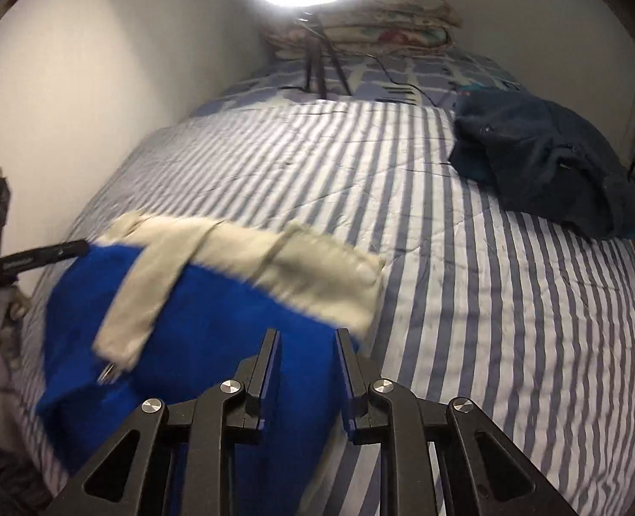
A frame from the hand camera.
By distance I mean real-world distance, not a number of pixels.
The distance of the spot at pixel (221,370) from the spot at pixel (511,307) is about 23 cm.
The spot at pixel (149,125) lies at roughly 51 cm from the camera.
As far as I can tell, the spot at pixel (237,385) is 7 cm from the camera.
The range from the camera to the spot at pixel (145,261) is 19 cm.
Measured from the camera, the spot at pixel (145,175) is 41 cm away.
